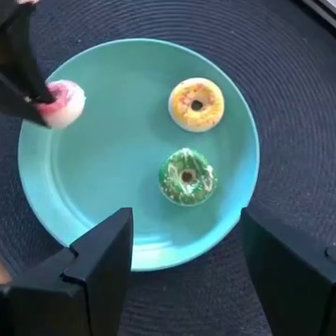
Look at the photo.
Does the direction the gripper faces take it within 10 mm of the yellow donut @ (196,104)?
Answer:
no
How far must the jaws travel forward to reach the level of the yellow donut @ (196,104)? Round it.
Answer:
Looks like 19 cm.
